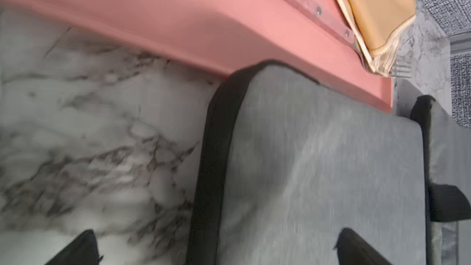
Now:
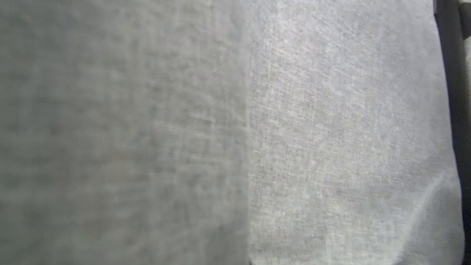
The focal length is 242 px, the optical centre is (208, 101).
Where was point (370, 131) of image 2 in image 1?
out of view
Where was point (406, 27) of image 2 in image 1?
out of view
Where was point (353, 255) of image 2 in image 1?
out of view
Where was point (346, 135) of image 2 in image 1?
out of view
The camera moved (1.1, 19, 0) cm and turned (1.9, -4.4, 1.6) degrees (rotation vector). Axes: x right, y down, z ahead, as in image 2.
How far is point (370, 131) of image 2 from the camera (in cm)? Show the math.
Same point in image 1: out of view, so can't triangulate
Depth ≈ 13.2 cm
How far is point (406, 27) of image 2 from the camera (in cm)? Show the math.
Same point in image 1: out of view, so can't triangulate
Depth ≈ 17.5 cm
